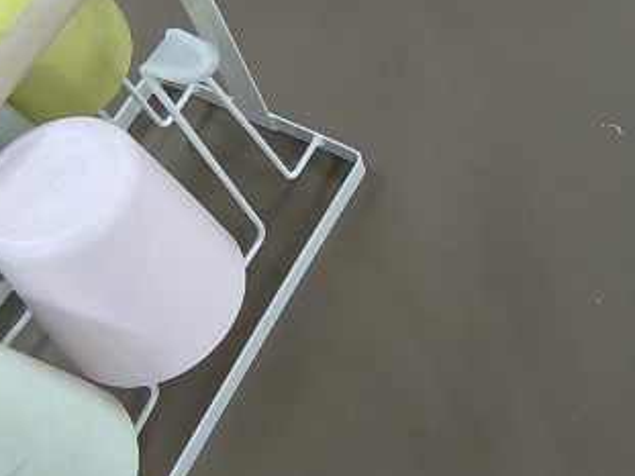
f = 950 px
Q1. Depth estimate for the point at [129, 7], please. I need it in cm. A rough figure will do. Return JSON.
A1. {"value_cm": 55}

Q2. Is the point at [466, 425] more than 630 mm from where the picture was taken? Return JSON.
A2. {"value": false}

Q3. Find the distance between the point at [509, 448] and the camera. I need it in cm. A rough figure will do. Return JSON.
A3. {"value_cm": 41}

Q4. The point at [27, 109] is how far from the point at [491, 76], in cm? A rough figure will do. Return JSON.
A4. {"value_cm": 23}

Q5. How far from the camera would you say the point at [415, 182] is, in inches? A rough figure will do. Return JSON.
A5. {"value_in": 18}

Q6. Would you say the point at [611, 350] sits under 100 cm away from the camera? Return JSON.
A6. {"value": true}

